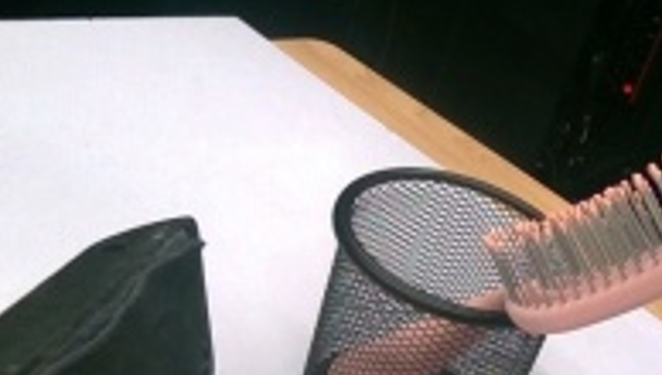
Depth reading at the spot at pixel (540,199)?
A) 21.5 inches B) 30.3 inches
A
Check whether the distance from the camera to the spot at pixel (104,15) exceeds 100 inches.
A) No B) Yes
A
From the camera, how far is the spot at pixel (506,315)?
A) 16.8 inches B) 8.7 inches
B
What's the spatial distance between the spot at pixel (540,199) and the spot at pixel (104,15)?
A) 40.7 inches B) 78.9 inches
A
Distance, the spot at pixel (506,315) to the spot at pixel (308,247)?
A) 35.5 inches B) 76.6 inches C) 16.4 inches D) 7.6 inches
D
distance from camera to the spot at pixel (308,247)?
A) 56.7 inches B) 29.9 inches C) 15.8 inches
C
